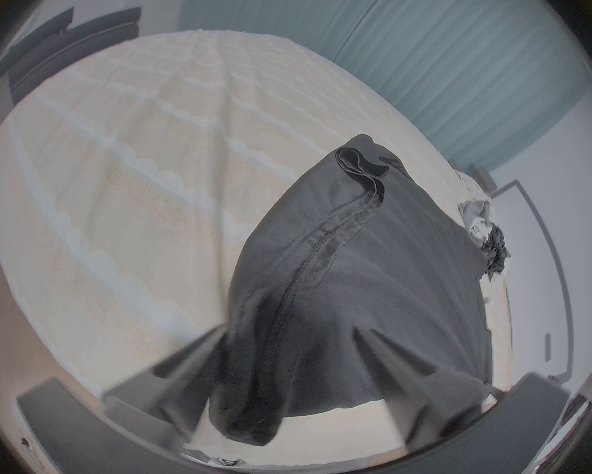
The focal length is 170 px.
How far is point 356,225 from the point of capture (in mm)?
177

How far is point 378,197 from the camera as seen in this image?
0.211 m

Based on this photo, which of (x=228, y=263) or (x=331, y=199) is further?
(x=331, y=199)

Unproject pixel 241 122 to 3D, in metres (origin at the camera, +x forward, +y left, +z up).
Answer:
(0.162, 0.058, 0.125)

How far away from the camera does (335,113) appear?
28.3 cm

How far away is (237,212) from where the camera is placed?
12.0cm

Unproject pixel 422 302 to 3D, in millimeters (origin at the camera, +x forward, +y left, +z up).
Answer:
(180, -160, -82)

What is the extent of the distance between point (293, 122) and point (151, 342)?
0.264 m

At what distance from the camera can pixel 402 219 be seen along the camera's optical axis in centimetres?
22.8

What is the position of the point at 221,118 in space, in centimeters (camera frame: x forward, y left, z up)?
(15.1, 7.7, 12.5)

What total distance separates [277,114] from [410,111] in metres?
1.534

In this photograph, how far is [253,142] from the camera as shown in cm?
15.6

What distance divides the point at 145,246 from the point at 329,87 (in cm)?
52.9

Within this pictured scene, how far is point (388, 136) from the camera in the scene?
38.1 centimetres

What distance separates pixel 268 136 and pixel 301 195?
7.9 centimetres

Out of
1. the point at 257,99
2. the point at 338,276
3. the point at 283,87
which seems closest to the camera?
the point at 338,276

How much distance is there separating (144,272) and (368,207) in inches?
8.63

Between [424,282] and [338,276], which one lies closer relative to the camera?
[338,276]

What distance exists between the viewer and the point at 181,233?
9.7 centimetres

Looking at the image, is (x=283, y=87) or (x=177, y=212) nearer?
(x=177, y=212)

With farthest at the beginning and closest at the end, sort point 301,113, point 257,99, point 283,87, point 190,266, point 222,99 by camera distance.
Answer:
point 283,87 > point 301,113 > point 257,99 > point 222,99 > point 190,266

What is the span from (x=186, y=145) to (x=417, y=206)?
339mm

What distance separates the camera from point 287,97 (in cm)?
23.5
